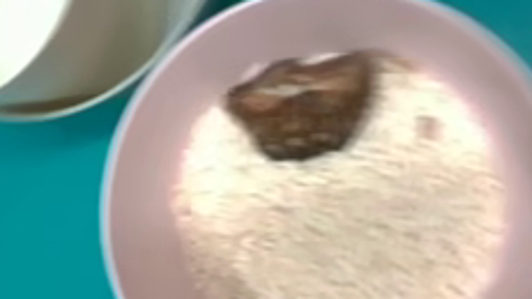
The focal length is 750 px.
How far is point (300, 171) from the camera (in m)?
0.222
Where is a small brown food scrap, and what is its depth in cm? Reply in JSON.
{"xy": [300, 102], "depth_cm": 21.2}
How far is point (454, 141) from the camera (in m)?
0.214
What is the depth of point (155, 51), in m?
0.222
